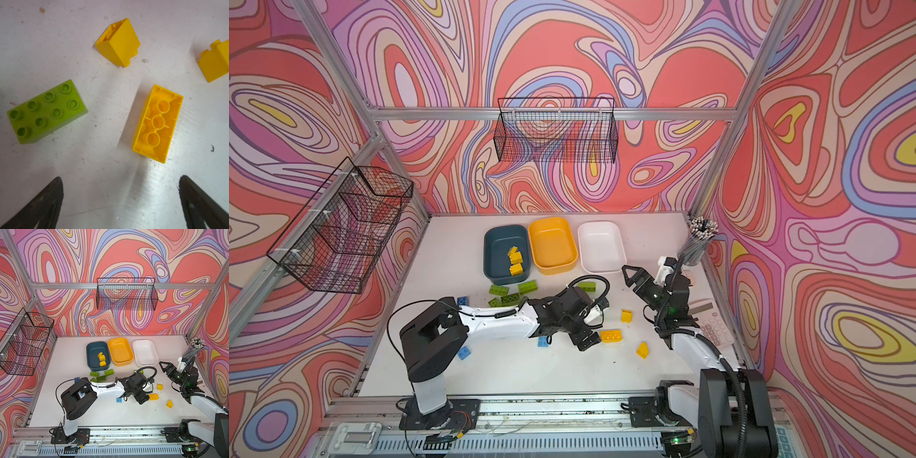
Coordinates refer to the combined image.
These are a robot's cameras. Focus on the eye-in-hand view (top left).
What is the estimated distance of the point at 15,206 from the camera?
0.414 feet

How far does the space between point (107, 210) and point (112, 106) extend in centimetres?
9.8

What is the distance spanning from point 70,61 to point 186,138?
0.15 m

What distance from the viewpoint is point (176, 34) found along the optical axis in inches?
6.22

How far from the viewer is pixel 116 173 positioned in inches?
5.24

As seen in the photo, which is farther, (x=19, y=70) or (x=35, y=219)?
(x=19, y=70)

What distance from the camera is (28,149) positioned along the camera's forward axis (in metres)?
0.13

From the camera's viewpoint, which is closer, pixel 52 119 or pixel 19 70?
pixel 52 119

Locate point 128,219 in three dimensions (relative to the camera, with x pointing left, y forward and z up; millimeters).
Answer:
(-14, 128, -97)

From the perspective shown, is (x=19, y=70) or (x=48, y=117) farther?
(x=19, y=70)

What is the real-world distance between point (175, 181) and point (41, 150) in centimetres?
14.3

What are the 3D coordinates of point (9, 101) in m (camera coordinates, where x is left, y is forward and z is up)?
(0.111, 0.140, 0.013)

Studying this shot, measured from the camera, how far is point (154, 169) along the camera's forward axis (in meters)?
0.14

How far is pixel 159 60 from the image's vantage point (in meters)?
0.15

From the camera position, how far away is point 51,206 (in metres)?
0.08

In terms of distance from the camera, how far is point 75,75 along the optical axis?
14.6 cm

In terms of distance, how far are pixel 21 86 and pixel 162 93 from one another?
15.0cm

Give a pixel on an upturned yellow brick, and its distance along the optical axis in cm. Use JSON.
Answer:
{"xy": [157, 123], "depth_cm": 12.8}
